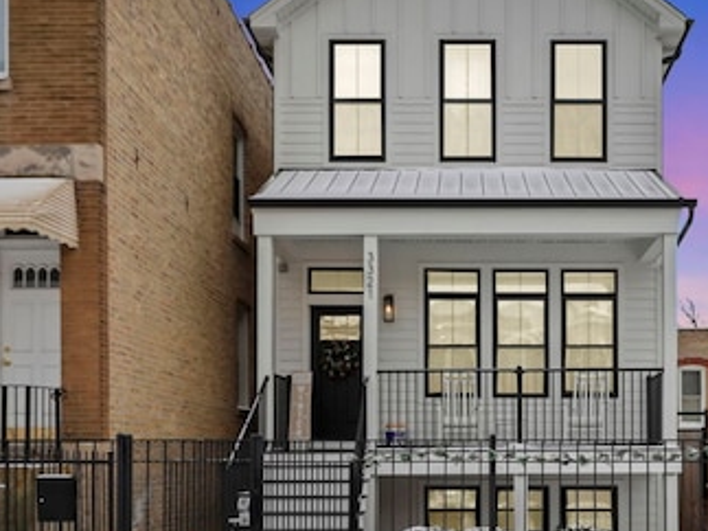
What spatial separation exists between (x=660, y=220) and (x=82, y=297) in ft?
26.7

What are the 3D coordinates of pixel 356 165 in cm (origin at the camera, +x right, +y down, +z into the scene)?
(6, -167, 1642)

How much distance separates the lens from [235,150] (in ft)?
64.2

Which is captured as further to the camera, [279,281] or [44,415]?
[279,281]

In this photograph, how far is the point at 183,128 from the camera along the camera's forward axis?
15769mm

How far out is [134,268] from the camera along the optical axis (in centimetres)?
1338

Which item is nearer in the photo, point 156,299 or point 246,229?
point 156,299

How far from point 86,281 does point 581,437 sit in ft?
25.8

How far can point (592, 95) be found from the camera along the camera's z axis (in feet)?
53.4

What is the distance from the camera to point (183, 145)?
15.7 meters

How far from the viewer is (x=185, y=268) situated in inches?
616

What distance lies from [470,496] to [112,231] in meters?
7.46

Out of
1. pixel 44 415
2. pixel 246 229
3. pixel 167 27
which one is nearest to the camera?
pixel 44 415

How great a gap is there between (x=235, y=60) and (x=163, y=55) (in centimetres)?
479

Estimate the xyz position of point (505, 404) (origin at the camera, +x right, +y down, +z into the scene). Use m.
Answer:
(2.52, 2.32, 16.01)

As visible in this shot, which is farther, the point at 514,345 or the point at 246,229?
the point at 246,229

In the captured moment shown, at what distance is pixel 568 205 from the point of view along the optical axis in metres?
14.3

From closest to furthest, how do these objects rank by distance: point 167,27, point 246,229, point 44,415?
point 44,415, point 167,27, point 246,229

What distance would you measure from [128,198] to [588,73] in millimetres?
7961

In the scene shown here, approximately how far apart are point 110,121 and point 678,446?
29.7 ft

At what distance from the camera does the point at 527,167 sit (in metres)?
16.2

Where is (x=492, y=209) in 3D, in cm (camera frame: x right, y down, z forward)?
(207, -84, 1442)

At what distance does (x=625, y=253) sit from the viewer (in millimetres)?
16074
